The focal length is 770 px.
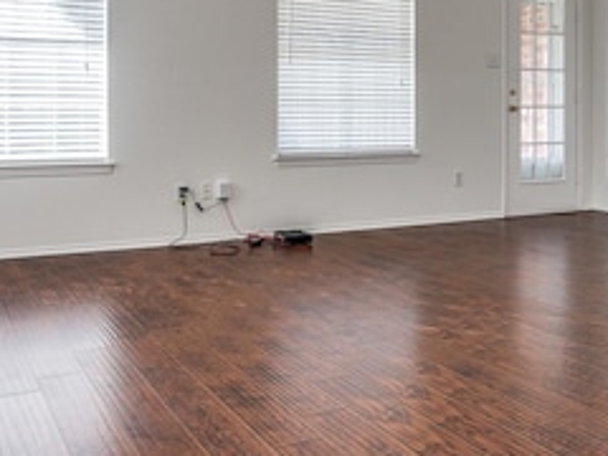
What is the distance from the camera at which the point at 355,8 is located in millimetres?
5797

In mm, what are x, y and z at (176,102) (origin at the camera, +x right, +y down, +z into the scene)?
(-864, -866, 5182)

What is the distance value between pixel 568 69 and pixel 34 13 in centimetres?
460

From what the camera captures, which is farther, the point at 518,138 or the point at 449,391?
the point at 518,138

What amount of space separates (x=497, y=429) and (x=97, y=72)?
362 cm

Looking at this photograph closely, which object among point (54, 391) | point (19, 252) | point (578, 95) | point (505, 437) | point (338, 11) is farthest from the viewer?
point (578, 95)

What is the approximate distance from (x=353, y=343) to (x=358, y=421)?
787 mm

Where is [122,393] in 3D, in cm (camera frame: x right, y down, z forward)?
(-59, 53, 267)

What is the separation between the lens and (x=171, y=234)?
5.30 meters

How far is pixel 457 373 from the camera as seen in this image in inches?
111

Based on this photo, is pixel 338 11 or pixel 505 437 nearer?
pixel 505 437

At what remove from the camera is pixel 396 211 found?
6160 millimetres

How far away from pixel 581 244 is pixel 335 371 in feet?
10.0

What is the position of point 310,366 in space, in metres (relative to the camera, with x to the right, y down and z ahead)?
(0.03, 0.49, 2.93)

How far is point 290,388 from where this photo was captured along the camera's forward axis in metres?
2.71

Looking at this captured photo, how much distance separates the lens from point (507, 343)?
3.14m

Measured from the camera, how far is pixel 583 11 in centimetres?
678

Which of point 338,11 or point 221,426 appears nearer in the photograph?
point 221,426

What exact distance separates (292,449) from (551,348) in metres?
1.30

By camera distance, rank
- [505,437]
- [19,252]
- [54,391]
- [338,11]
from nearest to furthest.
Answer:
1. [505,437]
2. [54,391]
3. [19,252]
4. [338,11]

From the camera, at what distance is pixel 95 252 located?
16.6ft

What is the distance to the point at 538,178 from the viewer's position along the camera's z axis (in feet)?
22.3

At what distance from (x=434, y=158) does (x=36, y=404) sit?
430cm
